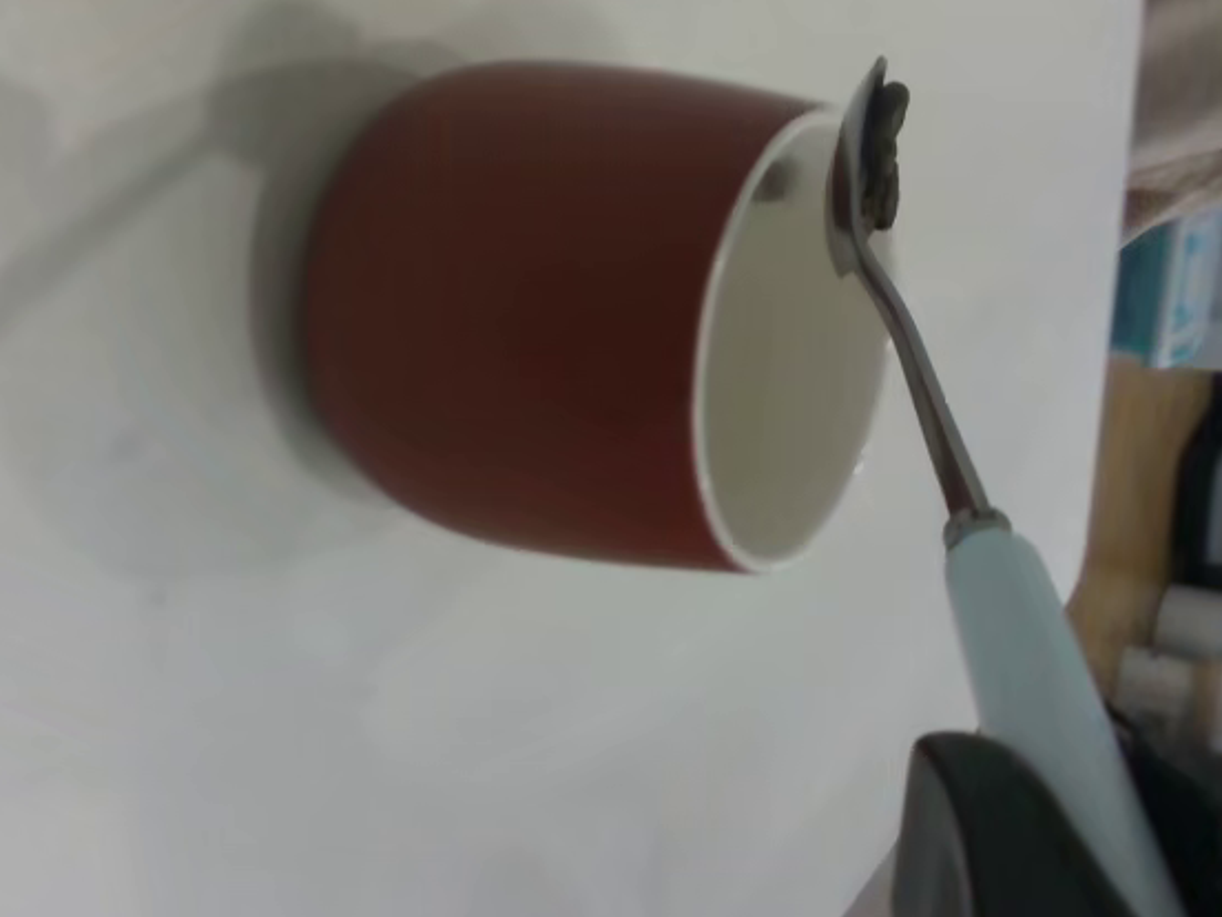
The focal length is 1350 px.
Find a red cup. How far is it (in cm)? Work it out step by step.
Pixel: (561, 255)
Opposite edges: (567, 553), (621, 69)
Size in the image = √((621 - 567)² + (553 - 69)²) = 487 px
Physical size ≈ 8.5 cm
Distance = focal length · physical size / size in the image = 1350 · 8.5 / 487 = 23.6 cm
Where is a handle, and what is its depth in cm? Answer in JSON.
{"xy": [1034, 692], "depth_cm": 11.8}
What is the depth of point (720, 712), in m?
0.46
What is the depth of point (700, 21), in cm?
36.2
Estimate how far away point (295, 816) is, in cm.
29.3
